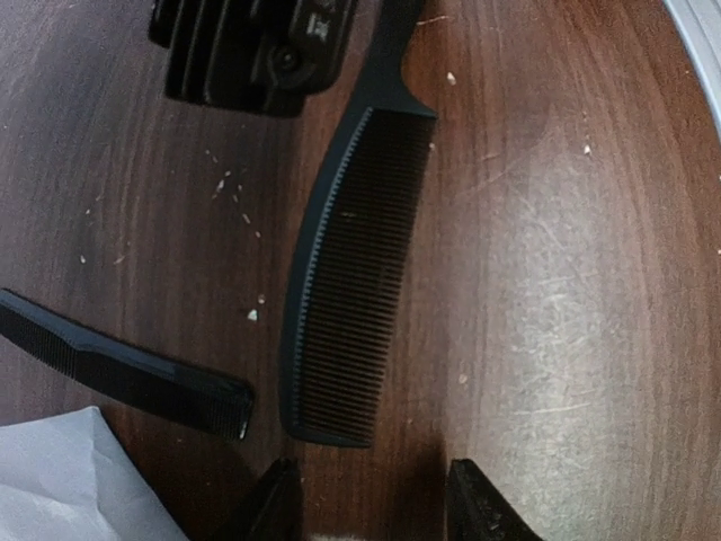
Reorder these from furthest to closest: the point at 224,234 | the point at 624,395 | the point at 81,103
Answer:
the point at 81,103, the point at 224,234, the point at 624,395

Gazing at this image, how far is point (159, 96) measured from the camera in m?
0.139

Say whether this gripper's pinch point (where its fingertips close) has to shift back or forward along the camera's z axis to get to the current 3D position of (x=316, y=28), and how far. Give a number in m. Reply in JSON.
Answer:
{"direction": "back", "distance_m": 0.045}

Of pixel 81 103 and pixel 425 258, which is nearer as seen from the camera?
pixel 425 258

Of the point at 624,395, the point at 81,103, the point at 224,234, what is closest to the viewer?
the point at 624,395

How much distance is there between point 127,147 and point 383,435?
0.513ft

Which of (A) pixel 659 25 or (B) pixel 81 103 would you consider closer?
(A) pixel 659 25

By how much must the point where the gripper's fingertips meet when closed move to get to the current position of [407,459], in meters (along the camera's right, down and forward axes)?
(0.010, 0.001, 0.014)

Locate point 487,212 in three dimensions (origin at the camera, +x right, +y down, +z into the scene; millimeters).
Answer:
(37, -22, 114)

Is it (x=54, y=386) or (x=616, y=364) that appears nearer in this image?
(x=616, y=364)

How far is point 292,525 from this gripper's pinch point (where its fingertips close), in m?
0.031

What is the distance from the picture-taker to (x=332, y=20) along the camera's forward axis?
0.164 ft

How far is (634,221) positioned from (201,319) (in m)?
0.153

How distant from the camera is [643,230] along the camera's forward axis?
4.20 inches

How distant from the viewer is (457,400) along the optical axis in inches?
4.23

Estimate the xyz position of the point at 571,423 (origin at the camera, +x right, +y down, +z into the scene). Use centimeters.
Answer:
(6.3, 4.4, 10.2)

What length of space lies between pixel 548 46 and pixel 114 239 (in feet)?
0.630

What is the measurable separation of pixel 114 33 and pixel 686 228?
299mm

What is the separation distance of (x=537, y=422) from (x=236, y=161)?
0.135m

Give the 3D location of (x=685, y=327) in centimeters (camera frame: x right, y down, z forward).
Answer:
(11.0, 1.6, 10.0)

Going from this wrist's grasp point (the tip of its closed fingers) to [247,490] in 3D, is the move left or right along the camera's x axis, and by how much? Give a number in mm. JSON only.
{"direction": "left", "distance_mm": 43}

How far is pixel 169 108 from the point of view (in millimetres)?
137

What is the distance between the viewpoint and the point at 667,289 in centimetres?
10.3

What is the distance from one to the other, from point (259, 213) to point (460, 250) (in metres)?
0.067

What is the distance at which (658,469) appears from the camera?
3.72 inches

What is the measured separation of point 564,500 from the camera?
98mm

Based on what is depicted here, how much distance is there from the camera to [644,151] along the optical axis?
110 mm
